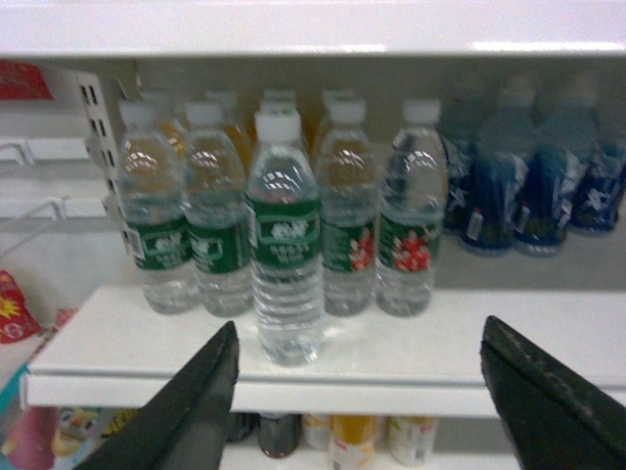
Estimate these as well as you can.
### From the viewpoint of this shot, is point x=557, y=334 under 20cm away? (Y/N)
N

### Depth of point x=418, y=263 from the viewer? In centimeters, please. Roughly is fine.
39cm

### Is the shelf located at x=391, y=368 nearer to the camera than point x=382, y=315, or the other way round?
the shelf located at x=391, y=368

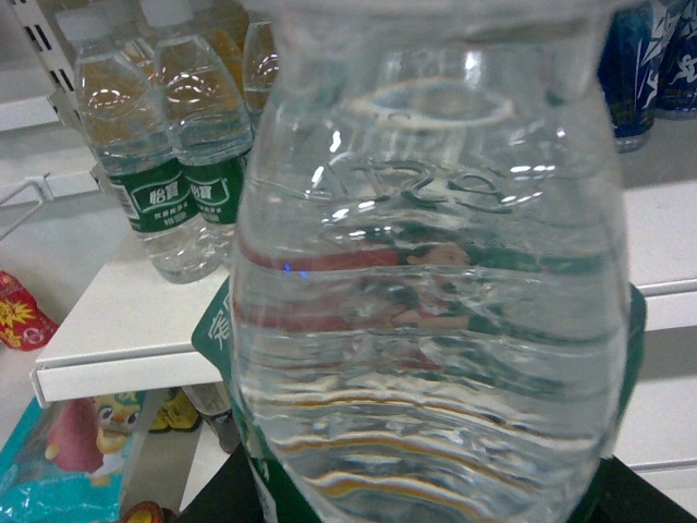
### From the viewpoint of this shot, is point x=92, y=372 under 20cm away? (Y/N)
N

### Depth of point x=659, y=434 from the viewer? In centimeters, please. Roughly is fine.
54cm

### Is point x=616, y=478 nearer to the camera than point x=606, y=86, or the other way round?
point x=616, y=478

